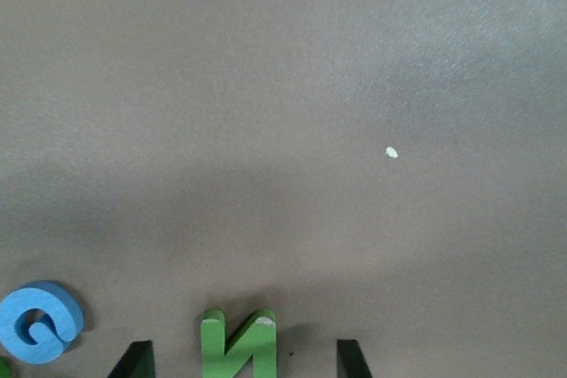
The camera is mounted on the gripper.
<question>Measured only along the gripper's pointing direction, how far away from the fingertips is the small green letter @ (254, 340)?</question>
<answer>8 millimetres.</answer>
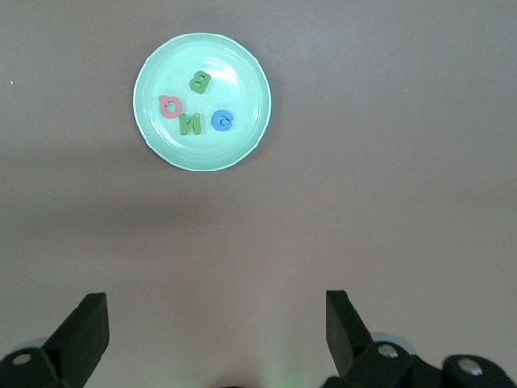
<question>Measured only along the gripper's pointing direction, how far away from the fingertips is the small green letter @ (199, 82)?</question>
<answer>401 millimetres.</answer>
